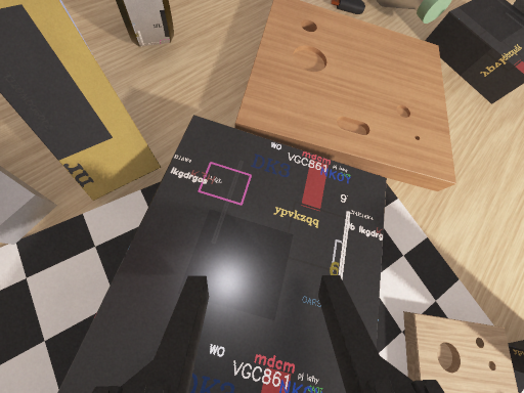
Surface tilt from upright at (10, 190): 90 degrees
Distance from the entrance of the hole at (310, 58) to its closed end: 0.005 metres
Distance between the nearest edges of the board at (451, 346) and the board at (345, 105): 0.105 metres
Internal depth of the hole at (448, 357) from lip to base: 0.006 metres
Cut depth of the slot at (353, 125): 0.005 metres
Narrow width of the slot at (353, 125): 0.014 metres
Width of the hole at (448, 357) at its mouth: 0.017 metres
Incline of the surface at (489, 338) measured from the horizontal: 0 degrees
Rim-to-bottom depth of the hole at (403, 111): 0.003 metres
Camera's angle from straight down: 22 degrees
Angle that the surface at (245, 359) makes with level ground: 0 degrees
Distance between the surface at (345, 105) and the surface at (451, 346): 0.196 metres
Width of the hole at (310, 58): 0.033 metres
